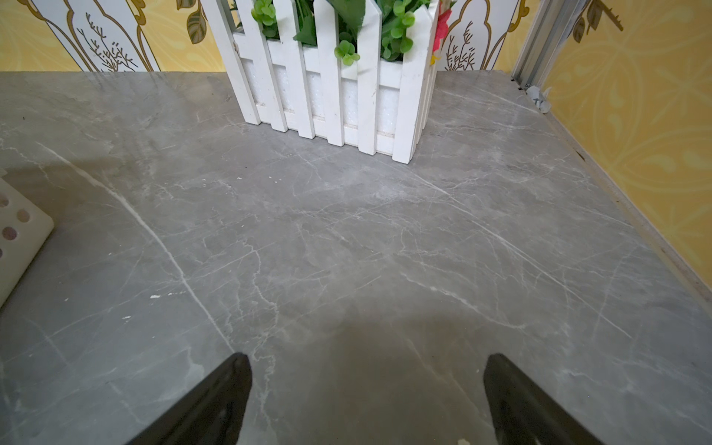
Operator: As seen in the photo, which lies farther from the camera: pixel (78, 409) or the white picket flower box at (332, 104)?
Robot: The white picket flower box at (332, 104)
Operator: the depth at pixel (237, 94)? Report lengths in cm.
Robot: 27.8 cm
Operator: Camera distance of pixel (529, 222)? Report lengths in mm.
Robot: 222 mm
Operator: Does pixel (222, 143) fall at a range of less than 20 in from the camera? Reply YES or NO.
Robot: YES
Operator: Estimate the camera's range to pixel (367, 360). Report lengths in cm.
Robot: 15.2 cm
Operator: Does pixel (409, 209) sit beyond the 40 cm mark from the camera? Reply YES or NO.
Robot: NO
